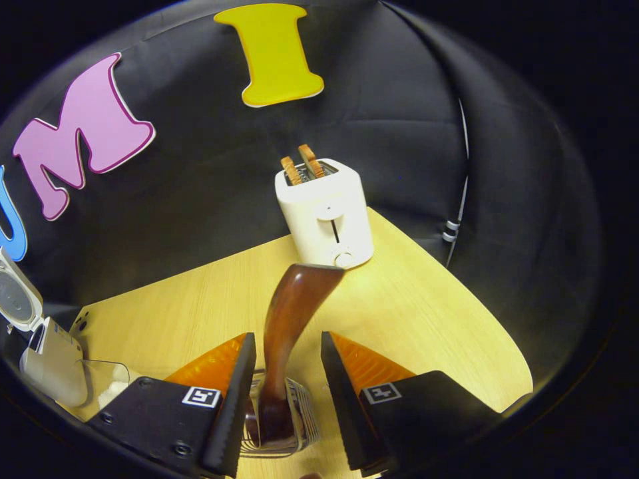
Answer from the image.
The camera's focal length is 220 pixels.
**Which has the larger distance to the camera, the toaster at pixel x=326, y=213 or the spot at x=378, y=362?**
toaster at pixel x=326, y=213

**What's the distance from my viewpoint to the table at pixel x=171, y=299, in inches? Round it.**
14

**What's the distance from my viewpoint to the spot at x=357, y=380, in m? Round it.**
0.08

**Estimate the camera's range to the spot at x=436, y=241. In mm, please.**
523

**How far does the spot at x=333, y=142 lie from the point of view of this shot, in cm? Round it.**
39

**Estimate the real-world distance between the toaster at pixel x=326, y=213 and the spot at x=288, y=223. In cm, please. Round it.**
6

